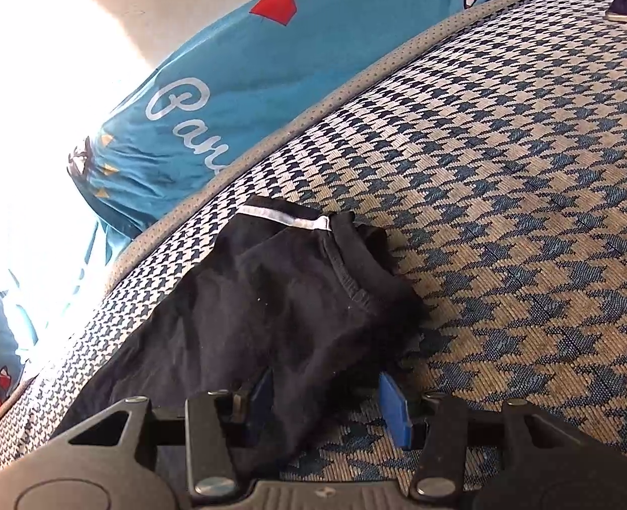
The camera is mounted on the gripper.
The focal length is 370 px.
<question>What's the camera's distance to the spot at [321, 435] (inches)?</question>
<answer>6.2</answer>
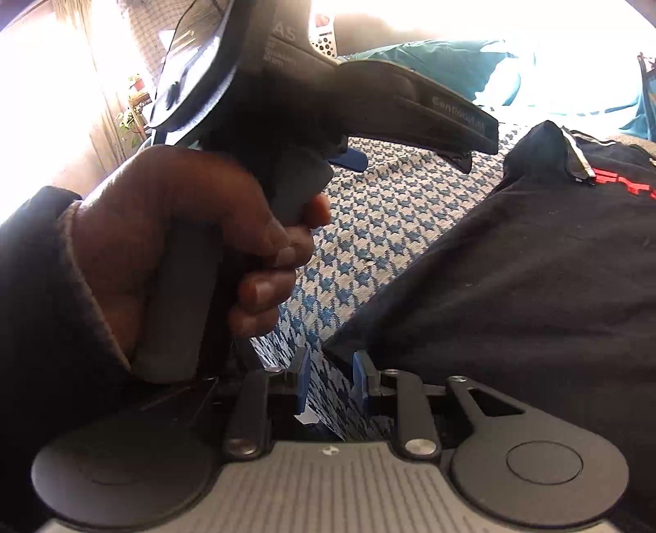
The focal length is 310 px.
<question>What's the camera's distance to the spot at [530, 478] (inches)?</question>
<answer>1.6</answer>
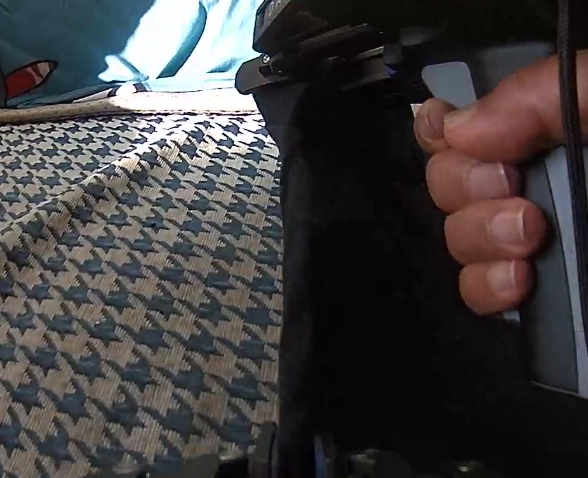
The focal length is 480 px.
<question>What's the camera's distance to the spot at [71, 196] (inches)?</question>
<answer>11.3</answer>
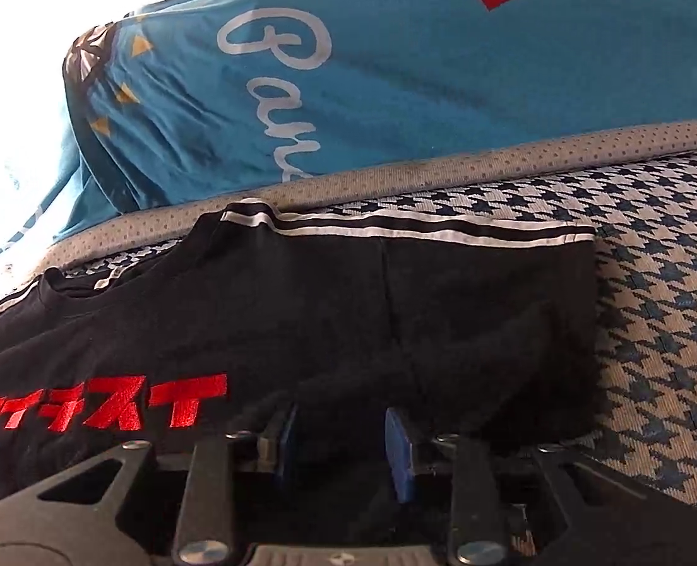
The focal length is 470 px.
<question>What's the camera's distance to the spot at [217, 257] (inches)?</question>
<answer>12.0</answer>
